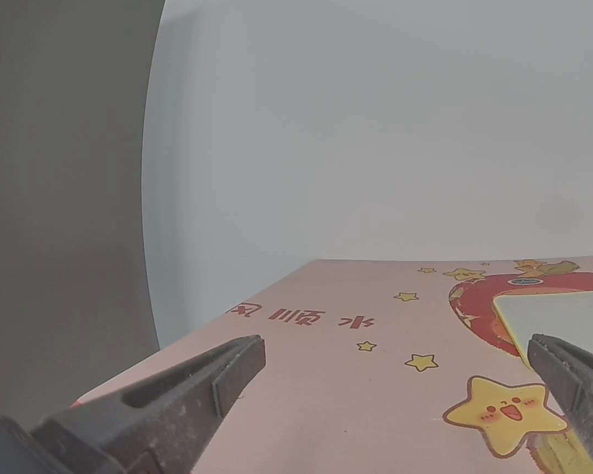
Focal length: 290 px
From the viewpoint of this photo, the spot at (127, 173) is 59.3cm away.
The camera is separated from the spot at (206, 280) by 84.2cm.
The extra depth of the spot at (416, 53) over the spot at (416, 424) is 37.2cm.
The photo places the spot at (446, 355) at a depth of 23.7cm.
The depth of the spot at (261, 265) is 76.1cm.
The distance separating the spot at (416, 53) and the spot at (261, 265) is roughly 65.5cm.
